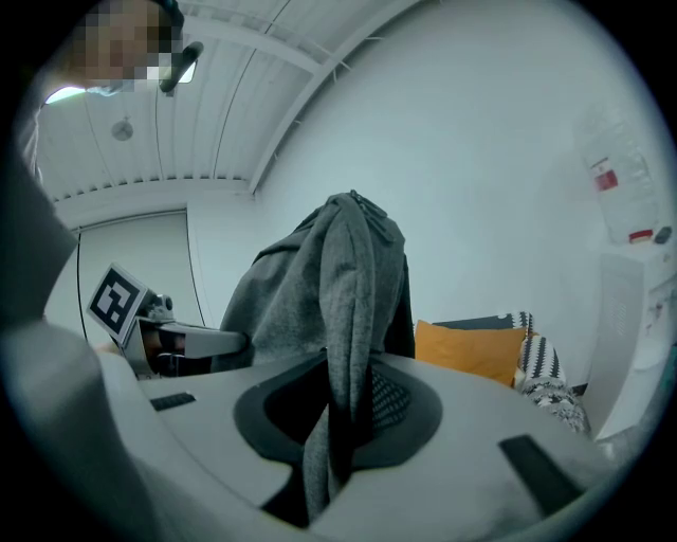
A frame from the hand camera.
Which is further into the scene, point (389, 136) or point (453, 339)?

Point (389, 136)

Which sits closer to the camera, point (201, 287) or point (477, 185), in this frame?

Point (477, 185)

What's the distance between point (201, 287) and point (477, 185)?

266.1 cm

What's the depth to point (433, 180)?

70.9 cm

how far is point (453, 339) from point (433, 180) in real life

79.4 cm

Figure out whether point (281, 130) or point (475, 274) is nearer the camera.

Point (475, 274)

